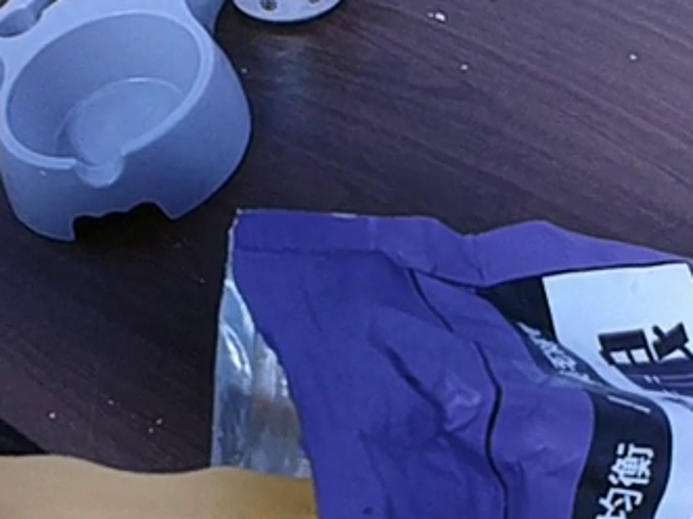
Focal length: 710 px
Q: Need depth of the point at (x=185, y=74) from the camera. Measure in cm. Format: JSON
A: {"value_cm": 42.2}
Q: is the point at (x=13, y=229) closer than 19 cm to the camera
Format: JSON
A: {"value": false}
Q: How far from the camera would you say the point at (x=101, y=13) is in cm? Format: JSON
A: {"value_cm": 42.5}
